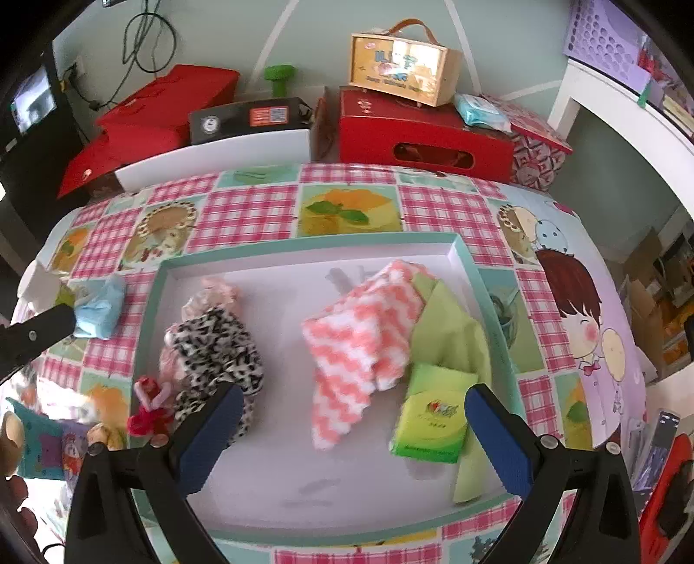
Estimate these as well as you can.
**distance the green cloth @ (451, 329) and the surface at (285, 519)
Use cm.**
18.1 cm

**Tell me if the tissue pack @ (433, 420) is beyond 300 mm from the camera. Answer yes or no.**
no

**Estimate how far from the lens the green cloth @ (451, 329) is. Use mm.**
176 mm

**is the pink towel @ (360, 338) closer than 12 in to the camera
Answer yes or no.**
yes

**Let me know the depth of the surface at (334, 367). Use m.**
0.168 m

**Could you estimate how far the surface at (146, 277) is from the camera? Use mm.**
237 mm

